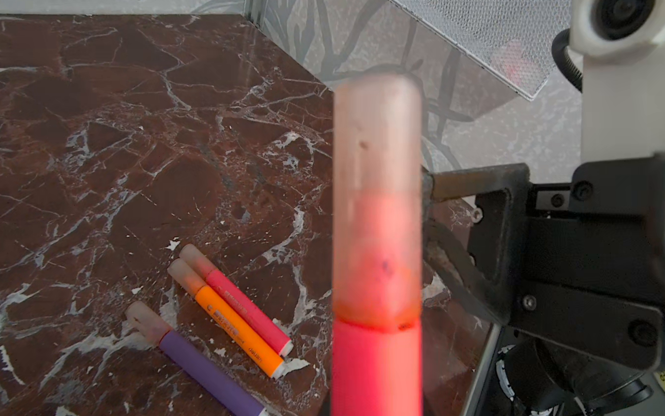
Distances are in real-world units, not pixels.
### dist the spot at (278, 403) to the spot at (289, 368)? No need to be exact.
27 millimeters

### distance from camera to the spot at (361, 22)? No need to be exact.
641 millimeters

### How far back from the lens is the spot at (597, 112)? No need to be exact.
121 millimeters

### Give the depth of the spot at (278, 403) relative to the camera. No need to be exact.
283 millimeters

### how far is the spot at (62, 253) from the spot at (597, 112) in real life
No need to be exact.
388 millimeters

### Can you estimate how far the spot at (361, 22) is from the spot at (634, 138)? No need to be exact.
620 millimeters

